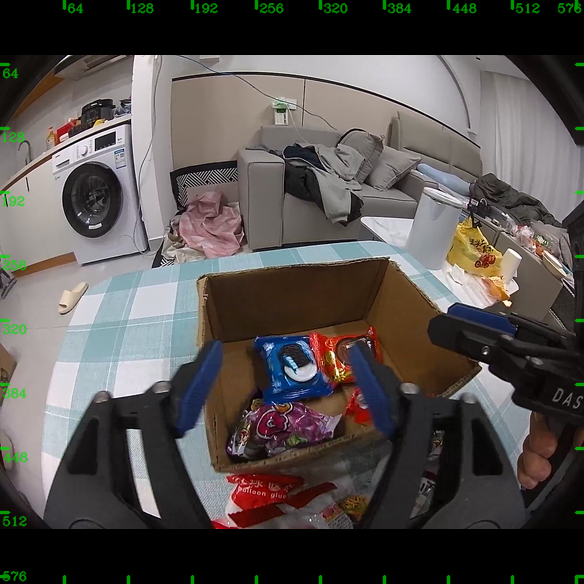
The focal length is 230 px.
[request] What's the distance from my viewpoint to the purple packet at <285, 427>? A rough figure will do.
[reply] 18 cm
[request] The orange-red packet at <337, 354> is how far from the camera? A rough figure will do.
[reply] 28 cm
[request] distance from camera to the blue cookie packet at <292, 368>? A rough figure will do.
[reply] 25 cm
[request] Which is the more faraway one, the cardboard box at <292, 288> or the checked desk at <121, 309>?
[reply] the checked desk
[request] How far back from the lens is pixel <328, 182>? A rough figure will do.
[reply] 143 cm
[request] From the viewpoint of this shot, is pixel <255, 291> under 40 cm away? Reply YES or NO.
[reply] YES
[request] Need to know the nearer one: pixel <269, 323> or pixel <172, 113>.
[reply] pixel <269, 323>
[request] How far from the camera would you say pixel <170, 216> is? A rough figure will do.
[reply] 184 cm
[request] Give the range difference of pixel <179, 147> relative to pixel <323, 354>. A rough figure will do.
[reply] 142 cm
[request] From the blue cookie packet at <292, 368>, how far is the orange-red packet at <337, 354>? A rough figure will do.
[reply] 6 cm
